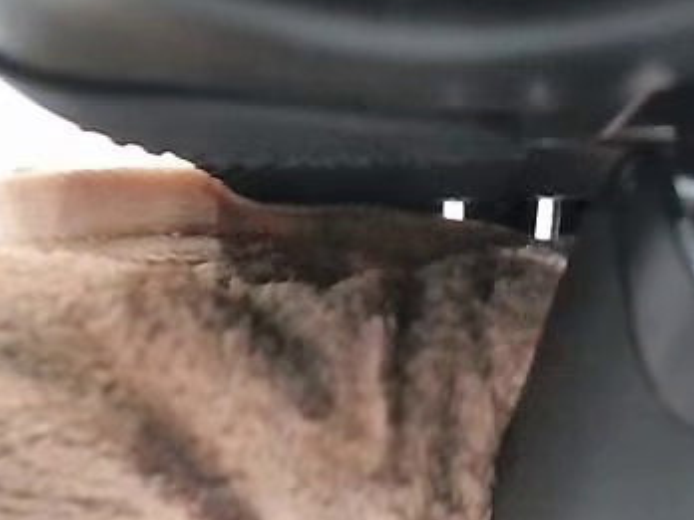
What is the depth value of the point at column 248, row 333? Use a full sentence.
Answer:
The point at column 248, row 333 has a depth from the camera of 0.090 m.
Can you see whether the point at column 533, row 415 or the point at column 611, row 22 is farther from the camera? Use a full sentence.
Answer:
Of the point at column 533, row 415 and the point at column 611, row 22, the camera is farther from the point at column 533, row 415.
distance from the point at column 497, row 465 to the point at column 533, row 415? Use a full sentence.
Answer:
A straight line from the point at column 497, row 465 to the point at column 533, row 415 would be 0.013 m long.
